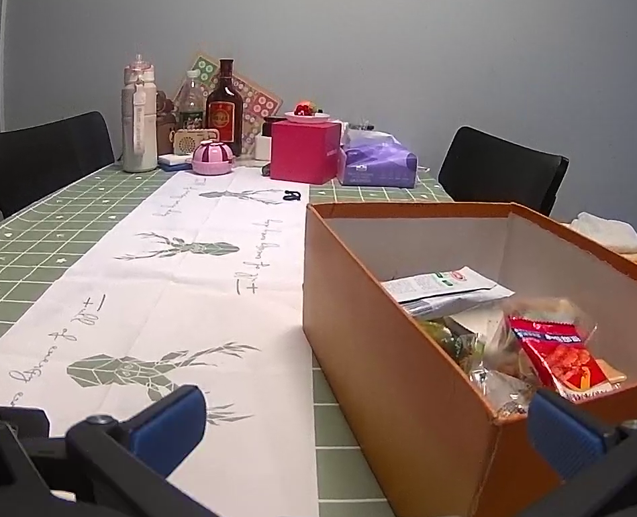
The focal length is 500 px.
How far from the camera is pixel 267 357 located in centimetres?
40.8

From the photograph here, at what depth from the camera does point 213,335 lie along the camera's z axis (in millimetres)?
437

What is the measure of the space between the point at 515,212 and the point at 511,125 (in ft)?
3.011

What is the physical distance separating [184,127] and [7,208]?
52.8 centimetres

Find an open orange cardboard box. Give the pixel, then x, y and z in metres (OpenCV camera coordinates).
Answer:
(397, 357), at (0.039, 0.049, 0.244)

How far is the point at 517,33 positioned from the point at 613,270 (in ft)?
3.524

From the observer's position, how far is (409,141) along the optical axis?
1.289 meters

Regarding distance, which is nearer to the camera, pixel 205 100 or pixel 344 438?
pixel 344 438

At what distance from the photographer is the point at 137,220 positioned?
741 millimetres

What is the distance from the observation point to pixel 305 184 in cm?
99.7

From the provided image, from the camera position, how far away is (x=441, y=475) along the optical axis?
20.0cm

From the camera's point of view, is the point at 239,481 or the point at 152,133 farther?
the point at 152,133

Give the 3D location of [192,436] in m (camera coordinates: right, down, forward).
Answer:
(-0.033, 0.044, 0.119)

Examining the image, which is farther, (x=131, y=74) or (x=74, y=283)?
(x=131, y=74)

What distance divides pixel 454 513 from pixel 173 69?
129.1cm

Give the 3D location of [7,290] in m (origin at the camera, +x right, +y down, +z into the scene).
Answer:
(-0.356, 0.033, 0.492)

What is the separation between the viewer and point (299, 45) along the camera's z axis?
1208 mm

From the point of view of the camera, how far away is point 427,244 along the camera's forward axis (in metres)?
0.463
